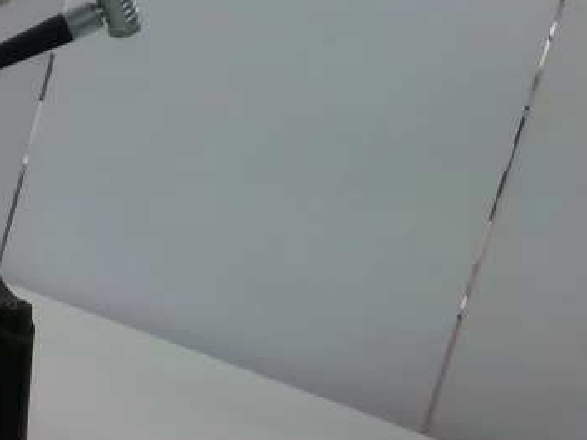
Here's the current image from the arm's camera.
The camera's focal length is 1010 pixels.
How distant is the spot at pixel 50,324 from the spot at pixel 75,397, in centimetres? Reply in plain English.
Just about 14.7 centimetres.
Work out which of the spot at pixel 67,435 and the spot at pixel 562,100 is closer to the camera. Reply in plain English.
The spot at pixel 67,435 is closer.
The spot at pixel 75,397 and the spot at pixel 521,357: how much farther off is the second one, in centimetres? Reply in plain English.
It's 18.0 centimetres deeper.
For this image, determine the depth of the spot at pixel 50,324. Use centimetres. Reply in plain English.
I'd say 79.4 centimetres.
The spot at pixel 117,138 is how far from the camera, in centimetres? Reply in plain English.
It's about 85.4 centimetres away.
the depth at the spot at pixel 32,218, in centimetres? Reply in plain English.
86.8 centimetres from the camera.
